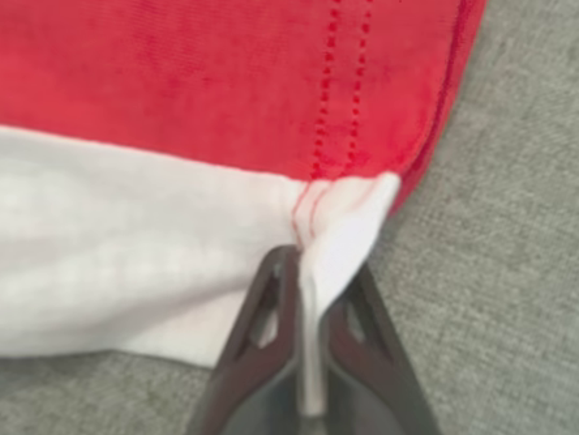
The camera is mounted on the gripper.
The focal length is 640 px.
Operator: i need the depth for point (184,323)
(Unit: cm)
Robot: 10.0 cm
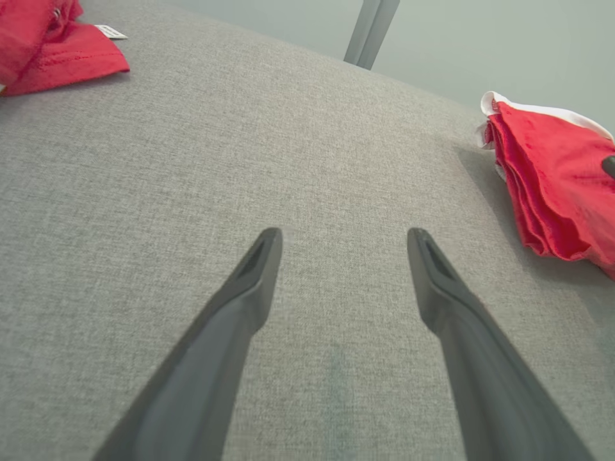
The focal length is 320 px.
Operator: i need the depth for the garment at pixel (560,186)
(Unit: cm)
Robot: 21.5 cm
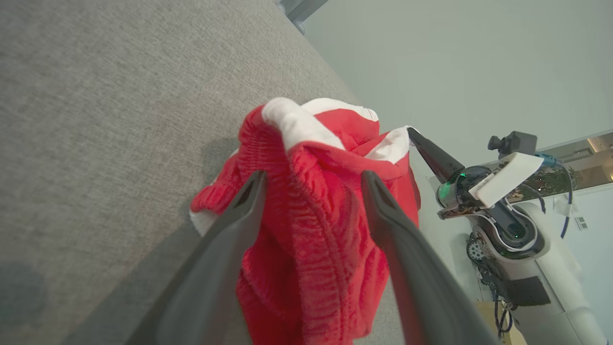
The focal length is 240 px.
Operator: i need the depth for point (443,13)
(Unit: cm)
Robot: 52.2 cm
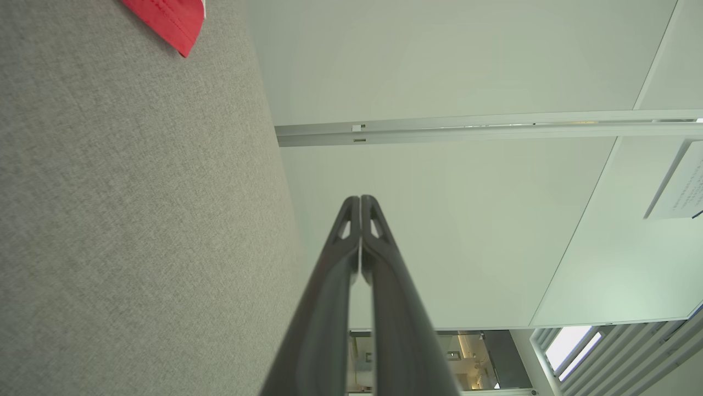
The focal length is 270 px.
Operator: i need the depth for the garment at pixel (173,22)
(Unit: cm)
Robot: 17.3 cm
